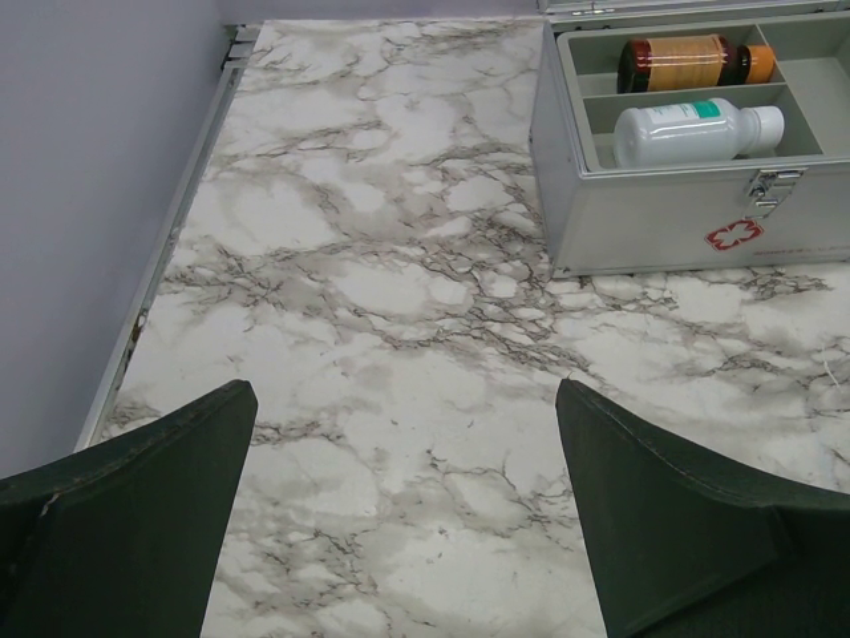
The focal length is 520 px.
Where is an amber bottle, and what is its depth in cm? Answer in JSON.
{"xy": [684, 60], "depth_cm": 35.8}
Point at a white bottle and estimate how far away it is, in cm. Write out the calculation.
Pixel: (691, 130)
Opposite edges: (615, 141), (784, 122)
Size in the image = √((784 - 615)² + (141 - 122)²) = 170 px
Physical size ≈ 10.6 cm
Distance = focal length · physical size / size in the image = 520 · 10.6 / 170 = 32.4 cm
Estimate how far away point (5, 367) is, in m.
0.357
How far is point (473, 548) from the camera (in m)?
0.338
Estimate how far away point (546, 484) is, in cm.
35.3
